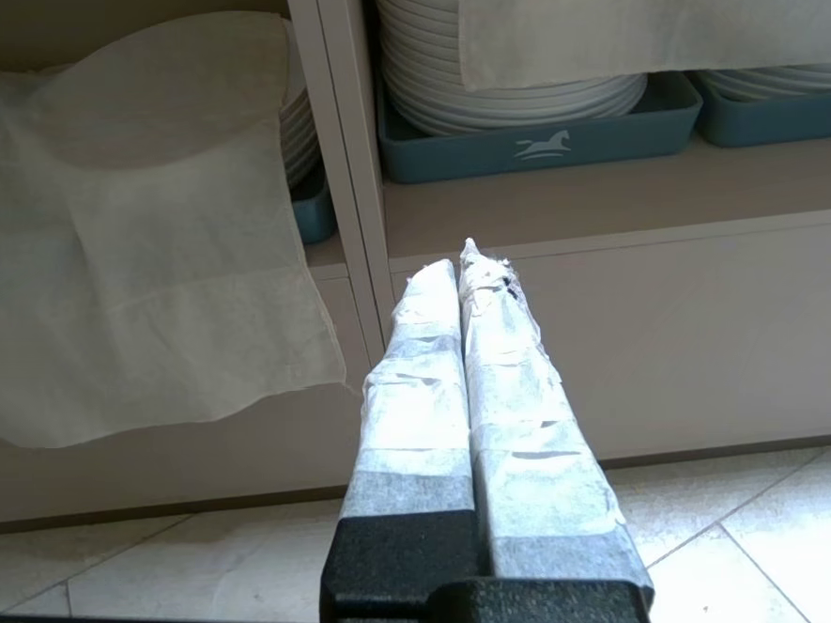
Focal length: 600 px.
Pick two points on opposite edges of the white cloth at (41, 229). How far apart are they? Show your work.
Actual size: about 33.6 cm
Endpoints: (14, 73), (79, 442)
Apparent size = sqrt((79 - 14)^2 + (442 - 73)^2) = 375 px
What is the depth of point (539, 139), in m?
0.476
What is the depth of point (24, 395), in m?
0.466
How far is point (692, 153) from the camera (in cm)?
49.2
